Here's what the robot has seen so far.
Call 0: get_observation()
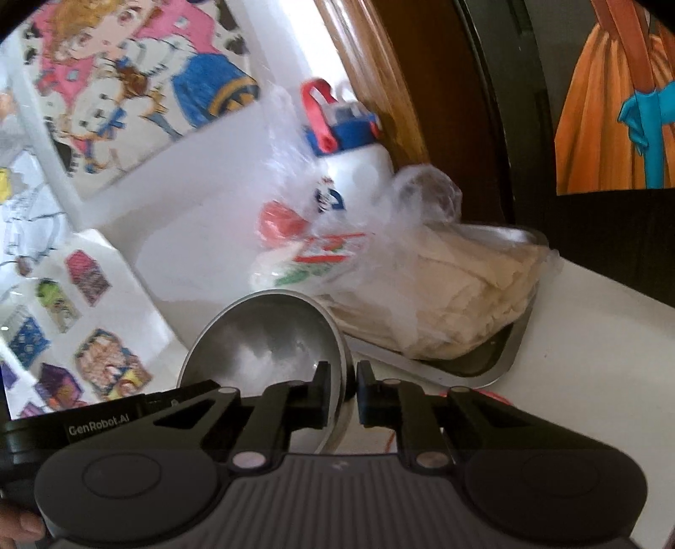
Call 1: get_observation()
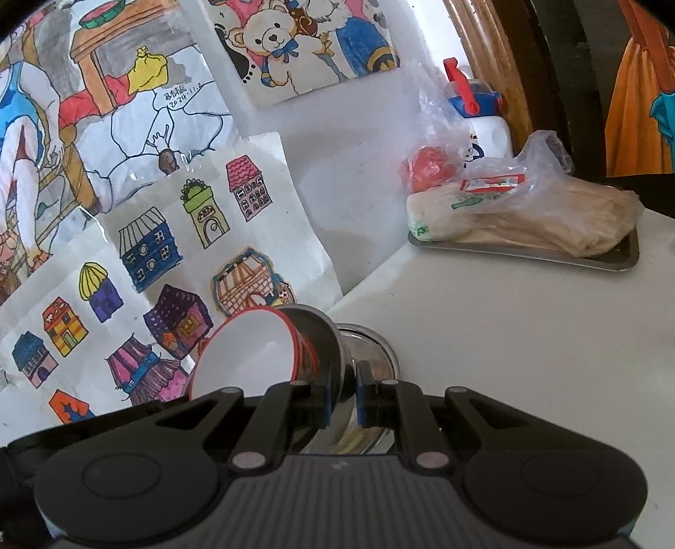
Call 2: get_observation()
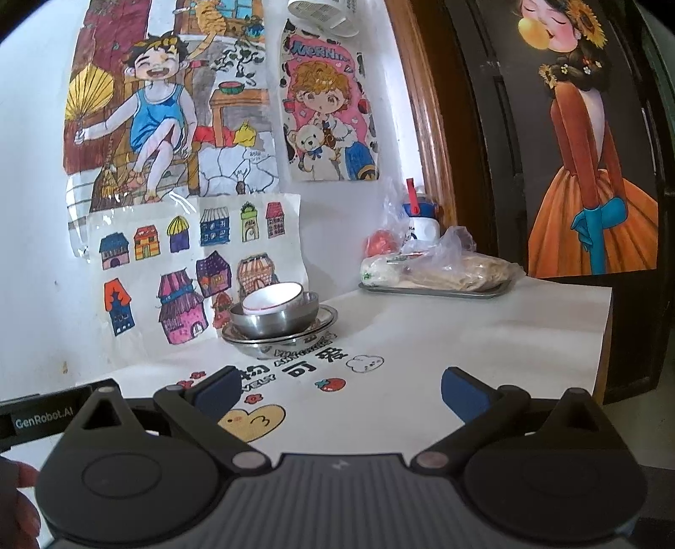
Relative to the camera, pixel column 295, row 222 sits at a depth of 57.7 cm.
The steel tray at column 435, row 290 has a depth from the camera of 54.7 cm.
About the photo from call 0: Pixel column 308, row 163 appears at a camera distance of 32.6 cm.
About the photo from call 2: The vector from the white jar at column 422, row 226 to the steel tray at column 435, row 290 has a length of 18.8 cm.
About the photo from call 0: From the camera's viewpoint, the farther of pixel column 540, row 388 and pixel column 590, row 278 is pixel column 590, row 278.
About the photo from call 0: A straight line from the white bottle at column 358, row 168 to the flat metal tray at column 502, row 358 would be 24.7 cm long.
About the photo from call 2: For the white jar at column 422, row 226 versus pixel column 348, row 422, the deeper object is the white jar at column 422, row 226.
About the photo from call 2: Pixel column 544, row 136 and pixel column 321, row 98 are 68.1 cm apart.
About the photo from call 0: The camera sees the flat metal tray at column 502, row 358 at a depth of 21.1 cm.
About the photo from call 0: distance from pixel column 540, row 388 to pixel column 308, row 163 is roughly 31.3 cm
